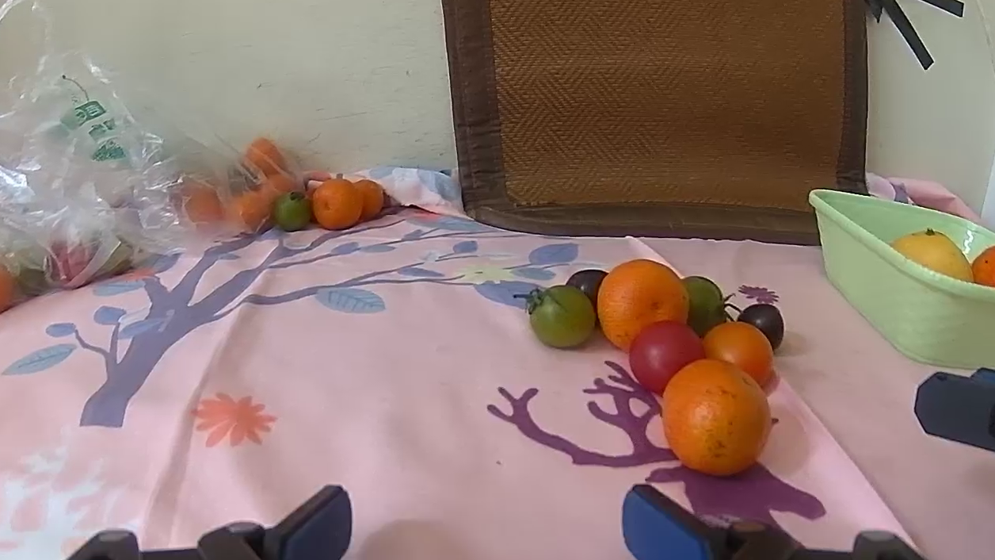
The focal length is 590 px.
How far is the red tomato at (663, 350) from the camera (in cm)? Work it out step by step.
True size ≈ 2.9 cm
Edge pixels: (634, 376), (689, 328)
Size in pixels = sqrt((689 - 634)^2 + (376 - 328)^2) = 73 px
Depth = focal length * true size / size in pixels = 590 * 2.9 / 73 = 23.4 cm
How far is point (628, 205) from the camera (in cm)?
43.6
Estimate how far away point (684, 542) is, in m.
0.109
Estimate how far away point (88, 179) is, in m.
0.334
